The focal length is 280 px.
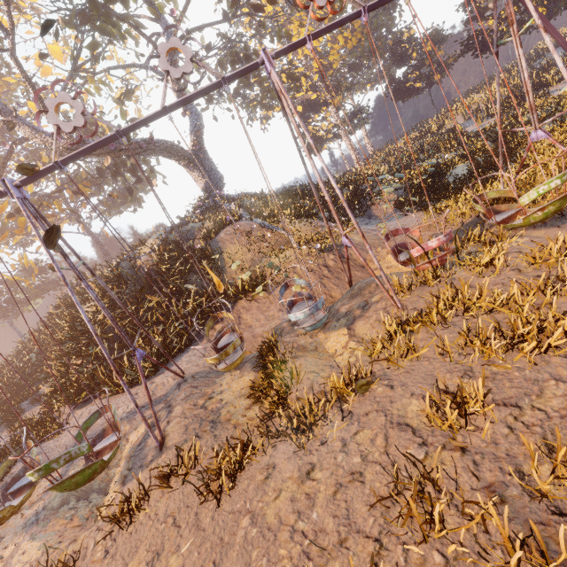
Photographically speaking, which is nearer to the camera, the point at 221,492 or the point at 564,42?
the point at 221,492

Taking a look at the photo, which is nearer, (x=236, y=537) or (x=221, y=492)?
(x=236, y=537)

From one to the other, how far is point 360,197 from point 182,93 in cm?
1431

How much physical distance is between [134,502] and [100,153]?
1722cm

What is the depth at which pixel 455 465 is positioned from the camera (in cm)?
310

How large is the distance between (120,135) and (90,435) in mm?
8522

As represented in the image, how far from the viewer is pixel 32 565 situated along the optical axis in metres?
4.78

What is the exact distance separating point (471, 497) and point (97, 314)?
1529cm

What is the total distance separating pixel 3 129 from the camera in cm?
3441

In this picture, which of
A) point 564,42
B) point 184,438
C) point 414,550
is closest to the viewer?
point 414,550

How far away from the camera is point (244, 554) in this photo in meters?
3.32

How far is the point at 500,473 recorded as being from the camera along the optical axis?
284 centimetres

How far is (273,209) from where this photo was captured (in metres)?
15.8

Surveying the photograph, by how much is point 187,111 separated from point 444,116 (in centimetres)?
3102

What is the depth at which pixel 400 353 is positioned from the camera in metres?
5.15

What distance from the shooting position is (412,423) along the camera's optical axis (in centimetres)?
378

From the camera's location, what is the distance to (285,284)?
896cm

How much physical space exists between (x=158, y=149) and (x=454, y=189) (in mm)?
17117

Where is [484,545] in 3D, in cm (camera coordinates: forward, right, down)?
(245, 174, 227)

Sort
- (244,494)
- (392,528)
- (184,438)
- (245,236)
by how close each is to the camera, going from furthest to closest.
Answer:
(245,236)
(184,438)
(244,494)
(392,528)

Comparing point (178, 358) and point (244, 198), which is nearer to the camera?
point (178, 358)

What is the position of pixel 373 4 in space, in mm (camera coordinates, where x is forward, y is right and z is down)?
(6297, 1997, -6189)

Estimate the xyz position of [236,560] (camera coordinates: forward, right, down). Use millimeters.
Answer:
(3301, -542, 3223)
